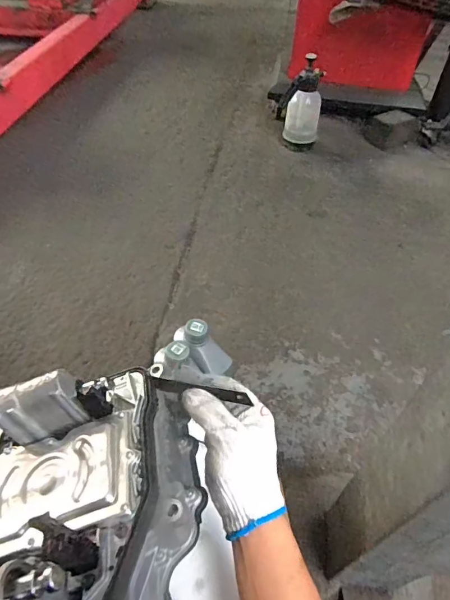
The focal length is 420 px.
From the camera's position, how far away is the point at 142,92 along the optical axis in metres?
2.053

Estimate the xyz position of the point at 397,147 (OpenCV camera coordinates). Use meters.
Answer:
(0.716, -0.632, 1.739)

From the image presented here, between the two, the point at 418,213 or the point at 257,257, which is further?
the point at 418,213

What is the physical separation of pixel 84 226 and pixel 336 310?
0.788 metres

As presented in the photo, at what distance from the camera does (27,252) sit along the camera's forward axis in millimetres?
1194

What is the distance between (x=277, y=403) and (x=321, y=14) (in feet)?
5.076

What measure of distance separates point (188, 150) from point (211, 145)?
0.104 meters

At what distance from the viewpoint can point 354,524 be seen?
543 millimetres

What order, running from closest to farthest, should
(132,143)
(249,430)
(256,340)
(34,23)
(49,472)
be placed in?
(49,472) < (249,430) < (256,340) < (132,143) < (34,23)

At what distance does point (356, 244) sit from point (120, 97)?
1415 millimetres

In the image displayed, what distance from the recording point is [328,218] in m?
1.366

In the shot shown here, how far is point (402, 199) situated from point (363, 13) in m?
0.735

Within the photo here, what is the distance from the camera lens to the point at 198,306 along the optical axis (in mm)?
1063

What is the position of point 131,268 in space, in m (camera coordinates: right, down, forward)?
(-0.258, -0.086, 1.157)

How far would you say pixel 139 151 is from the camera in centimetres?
163.2

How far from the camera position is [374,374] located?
956mm

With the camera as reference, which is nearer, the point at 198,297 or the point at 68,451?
the point at 68,451

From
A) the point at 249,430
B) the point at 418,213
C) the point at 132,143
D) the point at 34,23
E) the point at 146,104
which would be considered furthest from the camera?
the point at 34,23

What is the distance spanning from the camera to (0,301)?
3.422 ft

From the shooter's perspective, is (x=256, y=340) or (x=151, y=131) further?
(x=151, y=131)

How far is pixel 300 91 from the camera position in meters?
1.553

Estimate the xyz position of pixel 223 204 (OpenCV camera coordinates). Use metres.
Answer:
(-0.005, -0.322, 1.409)

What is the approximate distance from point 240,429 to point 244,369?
1.922ft
